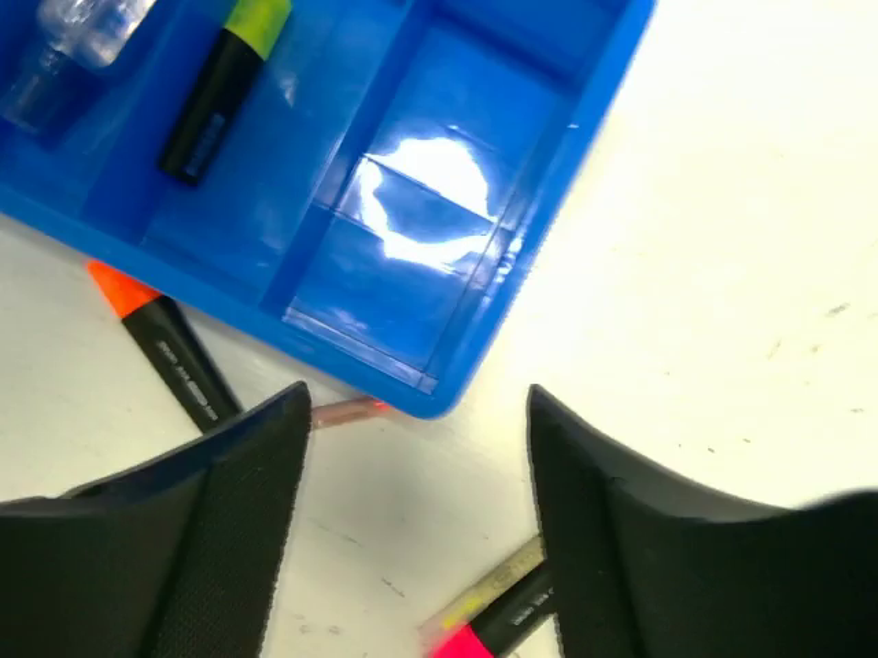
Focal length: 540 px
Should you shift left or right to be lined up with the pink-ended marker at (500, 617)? Right, no doubt.
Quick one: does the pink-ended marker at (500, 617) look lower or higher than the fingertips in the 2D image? The pink-ended marker at (500, 617) is lower in the 2D image.
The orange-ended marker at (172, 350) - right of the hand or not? No.
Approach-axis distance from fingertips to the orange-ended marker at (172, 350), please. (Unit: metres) I'd say 0.083 metres.
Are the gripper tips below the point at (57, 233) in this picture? Yes.
